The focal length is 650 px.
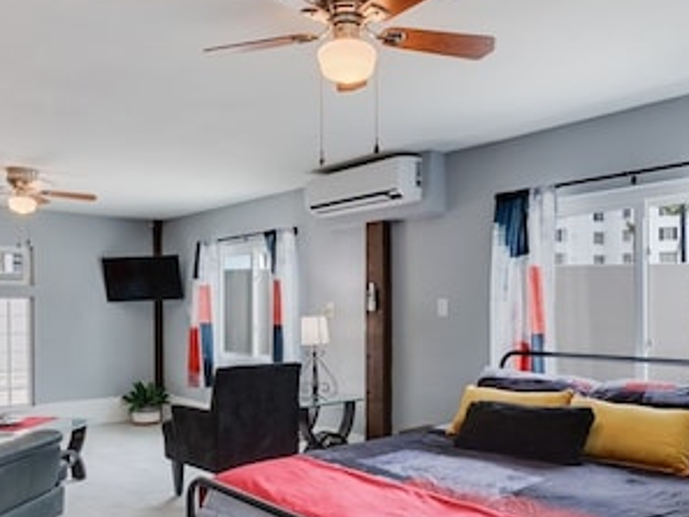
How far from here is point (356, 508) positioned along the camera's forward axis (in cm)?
216

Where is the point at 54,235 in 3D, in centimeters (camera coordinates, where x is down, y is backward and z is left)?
(-24, -758, 337)

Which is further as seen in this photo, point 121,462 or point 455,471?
point 121,462

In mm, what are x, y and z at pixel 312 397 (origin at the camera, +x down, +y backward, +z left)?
(1164, -5255, 269)

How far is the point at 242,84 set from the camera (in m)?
3.45

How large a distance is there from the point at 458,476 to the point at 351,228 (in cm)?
329

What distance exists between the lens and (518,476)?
2.66 m

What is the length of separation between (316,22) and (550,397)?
6.97 ft

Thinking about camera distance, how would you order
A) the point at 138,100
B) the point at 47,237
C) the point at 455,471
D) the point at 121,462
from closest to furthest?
the point at 455,471 < the point at 138,100 < the point at 121,462 < the point at 47,237

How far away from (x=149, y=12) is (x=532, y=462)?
253cm

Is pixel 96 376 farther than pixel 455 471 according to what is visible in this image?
Yes

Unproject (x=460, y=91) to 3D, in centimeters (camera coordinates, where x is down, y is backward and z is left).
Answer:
(-88, -356, -62)

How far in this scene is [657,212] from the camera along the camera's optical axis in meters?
3.77

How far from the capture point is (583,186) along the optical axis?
4061 millimetres

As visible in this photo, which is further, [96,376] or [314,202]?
[96,376]

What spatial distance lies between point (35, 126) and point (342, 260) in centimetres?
266

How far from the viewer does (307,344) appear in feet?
18.2

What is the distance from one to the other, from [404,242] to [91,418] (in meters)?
4.78

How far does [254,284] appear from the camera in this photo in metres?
7.07

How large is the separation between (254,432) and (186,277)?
4124 millimetres

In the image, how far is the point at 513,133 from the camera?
438 centimetres

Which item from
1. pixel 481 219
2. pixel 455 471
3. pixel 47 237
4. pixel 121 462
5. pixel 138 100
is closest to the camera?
pixel 455 471

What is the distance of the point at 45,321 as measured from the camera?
7.46m
